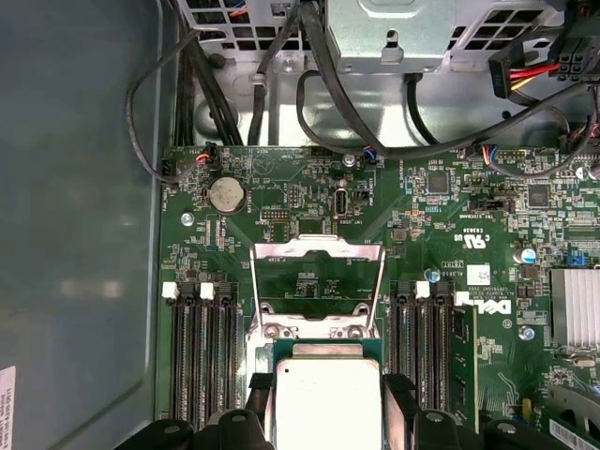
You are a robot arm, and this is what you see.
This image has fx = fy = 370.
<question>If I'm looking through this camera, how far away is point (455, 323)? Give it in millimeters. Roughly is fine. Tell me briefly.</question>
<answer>About 198 mm from the camera.</answer>
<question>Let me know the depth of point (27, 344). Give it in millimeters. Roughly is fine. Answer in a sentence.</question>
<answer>It's about 119 mm away.</answer>
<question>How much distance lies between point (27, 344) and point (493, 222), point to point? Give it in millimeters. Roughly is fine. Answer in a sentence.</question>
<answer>I'd say 226 mm.</answer>
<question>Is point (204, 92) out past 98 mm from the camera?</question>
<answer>Yes</answer>
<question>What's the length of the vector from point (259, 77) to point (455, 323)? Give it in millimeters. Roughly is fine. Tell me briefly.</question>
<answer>Straight line: 186 mm.</answer>
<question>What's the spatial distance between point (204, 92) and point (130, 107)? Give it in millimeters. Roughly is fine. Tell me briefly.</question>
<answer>Around 62 mm, point to point.</answer>
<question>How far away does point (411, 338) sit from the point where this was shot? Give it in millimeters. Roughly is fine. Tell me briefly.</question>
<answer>Approximately 207 mm.</answer>
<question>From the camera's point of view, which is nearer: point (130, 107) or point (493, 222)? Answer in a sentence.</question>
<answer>That would be point (130, 107).</answer>
